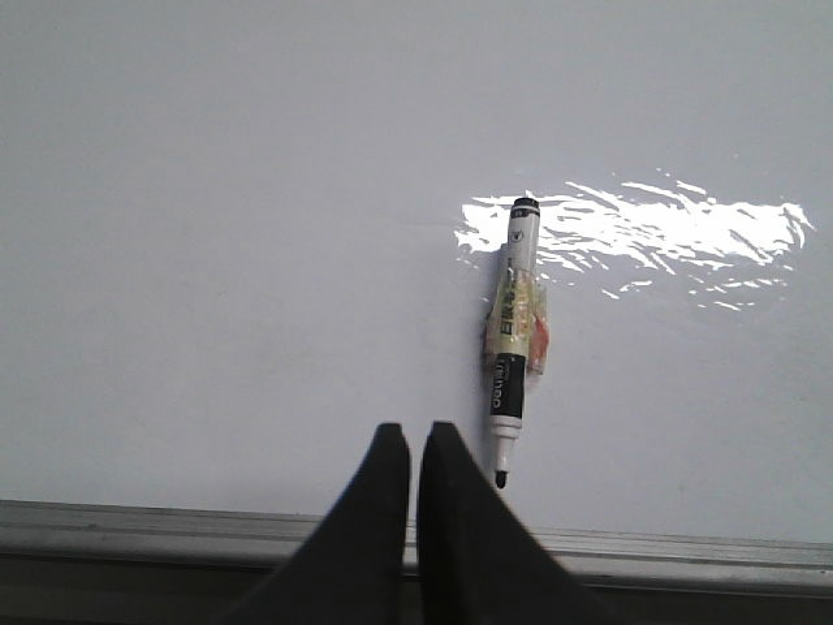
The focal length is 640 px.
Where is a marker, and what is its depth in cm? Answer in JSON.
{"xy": [513, 318], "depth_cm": 29.5}
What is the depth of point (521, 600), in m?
0.065
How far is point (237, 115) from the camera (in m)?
0.362
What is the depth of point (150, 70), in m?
0.371
